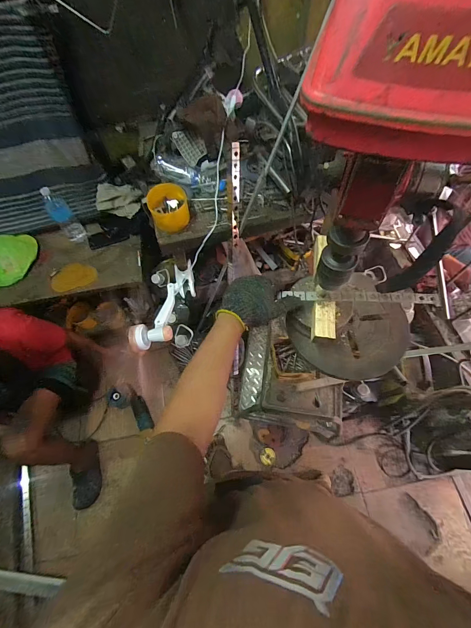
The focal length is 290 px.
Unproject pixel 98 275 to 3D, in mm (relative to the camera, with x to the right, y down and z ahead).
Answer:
(-555, -156, 1173)

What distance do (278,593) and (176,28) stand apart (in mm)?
1296

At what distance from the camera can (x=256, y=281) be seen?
51.2 cm

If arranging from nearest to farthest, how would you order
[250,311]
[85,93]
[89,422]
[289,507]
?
1. [289,507]
2. [250,311]
3. [85,93]
4. [89,422]

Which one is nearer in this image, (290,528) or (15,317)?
(290,528)

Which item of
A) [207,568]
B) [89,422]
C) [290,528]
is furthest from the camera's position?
[89,422]

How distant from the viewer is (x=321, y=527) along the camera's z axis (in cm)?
28.7

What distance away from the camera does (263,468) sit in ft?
4.074

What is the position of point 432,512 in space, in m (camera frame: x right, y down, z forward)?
(0.785, 0.787, 1.160)

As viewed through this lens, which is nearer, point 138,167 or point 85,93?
point 85,93

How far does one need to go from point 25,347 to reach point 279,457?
1055 millimetres

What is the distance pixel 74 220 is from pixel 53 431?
2.708 feet

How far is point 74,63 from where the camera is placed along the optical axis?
941 millimetres

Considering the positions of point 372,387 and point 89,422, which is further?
point 89,422

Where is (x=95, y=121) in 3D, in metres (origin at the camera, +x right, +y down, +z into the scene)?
(-0.519, -0.713, 1.067)

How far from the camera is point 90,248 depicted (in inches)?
48.83

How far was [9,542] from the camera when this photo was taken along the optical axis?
1.011 m

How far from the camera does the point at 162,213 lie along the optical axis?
83.0 centimetres

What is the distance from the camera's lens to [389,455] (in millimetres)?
1276

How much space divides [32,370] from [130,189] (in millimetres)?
769

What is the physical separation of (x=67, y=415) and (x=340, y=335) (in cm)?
114.8

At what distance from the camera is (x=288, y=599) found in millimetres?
187

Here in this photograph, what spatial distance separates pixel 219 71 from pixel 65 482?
5.414 ft
